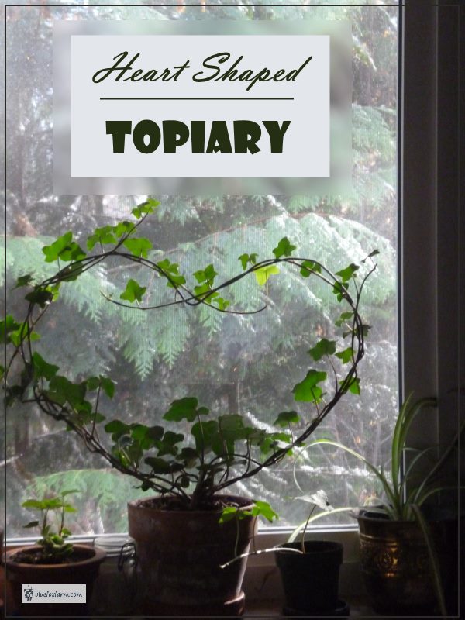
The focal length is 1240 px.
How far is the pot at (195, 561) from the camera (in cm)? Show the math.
Edge pixels: (128, 533), (254, 533)
Actual size ≈ 16.1 cm
Apparent size = 254 − 128 = 126 px
Distance from the camera = focal length × actual size ÷ apparent size = 1240 × 16.1 ÷ 126 = 158.4 cm
